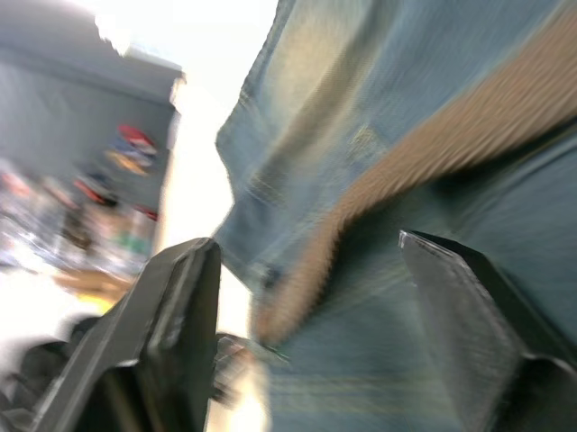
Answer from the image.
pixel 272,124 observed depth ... 26.2 centimetres
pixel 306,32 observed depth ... 24.1 centimetres
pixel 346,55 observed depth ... 18.9 centimetres
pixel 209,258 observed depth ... 8.2 centimetres
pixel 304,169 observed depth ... 21.1 centimetres
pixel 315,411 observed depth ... 15.5 centimetres
